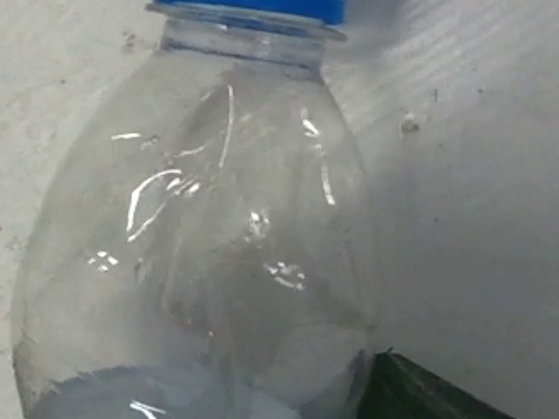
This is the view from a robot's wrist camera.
What is the depth value of the spot at (123,348)?
Roughly 4.5 inches.
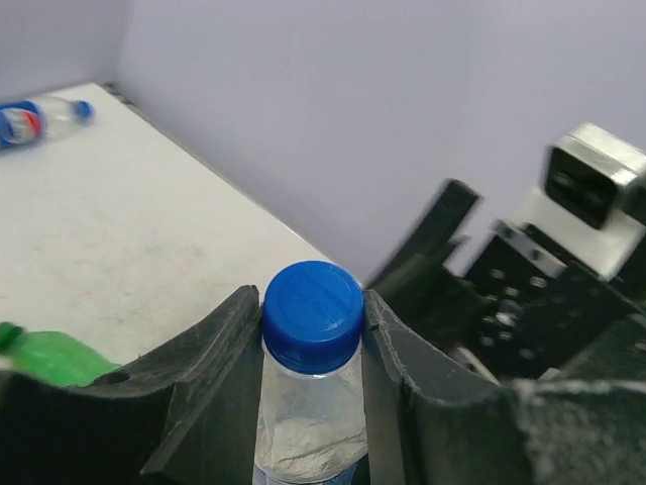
What is the depth value of the spot at (379,377)?
Roughly 3.5 inches.
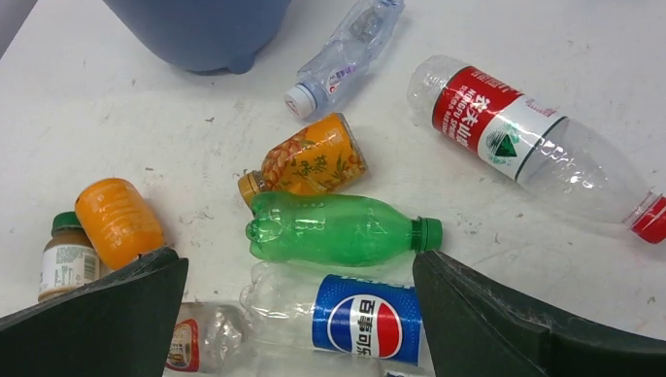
What is the depth value of the spot at (570,156)?
Roughly 12.6 inches.
